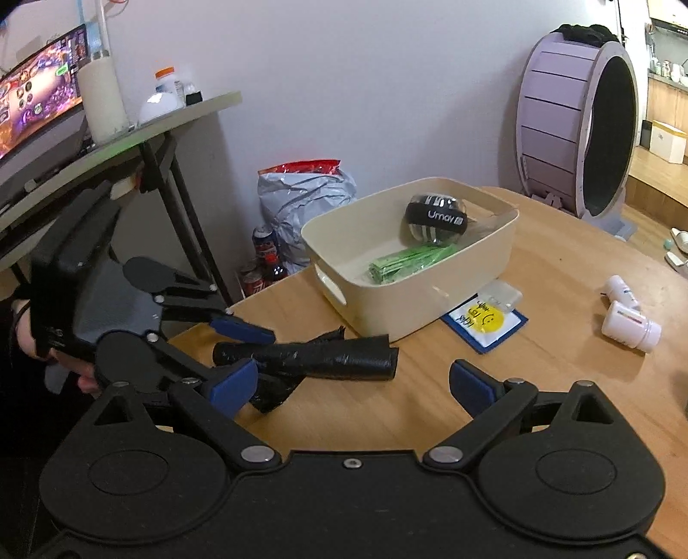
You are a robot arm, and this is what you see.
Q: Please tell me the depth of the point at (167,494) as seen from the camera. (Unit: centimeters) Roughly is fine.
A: 4 cm
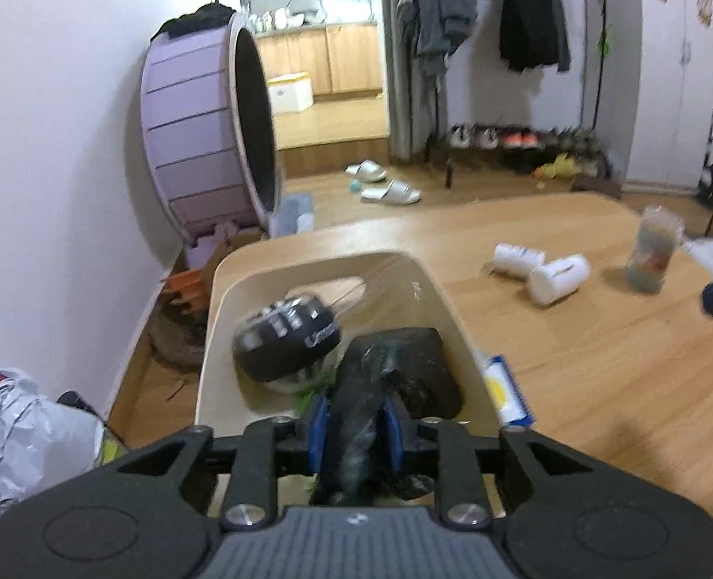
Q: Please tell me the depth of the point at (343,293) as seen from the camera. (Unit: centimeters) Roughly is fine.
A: 26 cm
